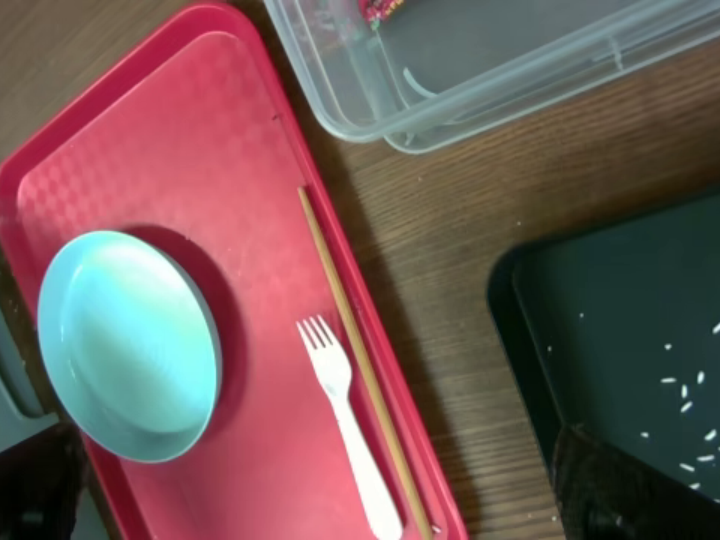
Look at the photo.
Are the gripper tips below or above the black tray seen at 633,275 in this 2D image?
Below

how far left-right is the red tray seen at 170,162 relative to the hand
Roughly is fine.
108 millimetres to the left

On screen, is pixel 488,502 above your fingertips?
No

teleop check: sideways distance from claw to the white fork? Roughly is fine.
5 millimetres to the right

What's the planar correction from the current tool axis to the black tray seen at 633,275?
156 millimetres to the right / 32 millimetres down

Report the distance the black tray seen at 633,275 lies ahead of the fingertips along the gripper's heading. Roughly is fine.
Approximately 147 millimetres

